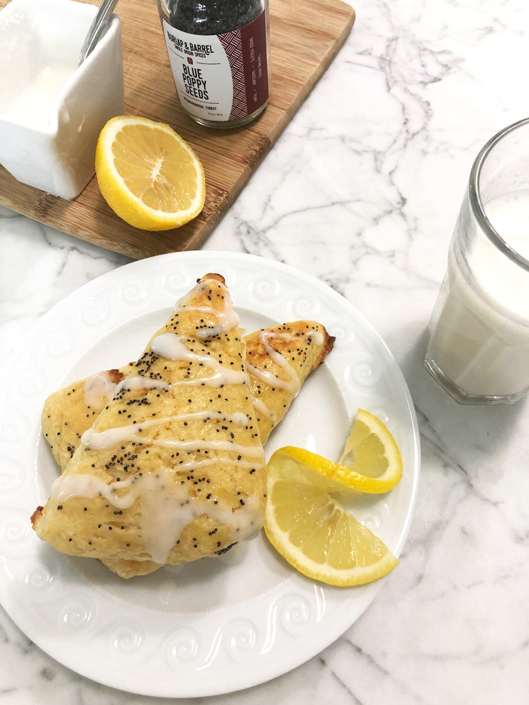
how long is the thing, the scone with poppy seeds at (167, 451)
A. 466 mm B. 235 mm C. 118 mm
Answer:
C
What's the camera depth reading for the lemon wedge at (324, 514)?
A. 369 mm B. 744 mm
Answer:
A
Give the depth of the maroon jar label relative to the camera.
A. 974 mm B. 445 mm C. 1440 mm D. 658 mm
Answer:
B
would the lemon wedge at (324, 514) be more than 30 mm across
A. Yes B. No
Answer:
A
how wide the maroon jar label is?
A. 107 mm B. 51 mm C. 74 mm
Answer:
B
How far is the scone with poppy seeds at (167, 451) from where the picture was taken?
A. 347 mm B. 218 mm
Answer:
A
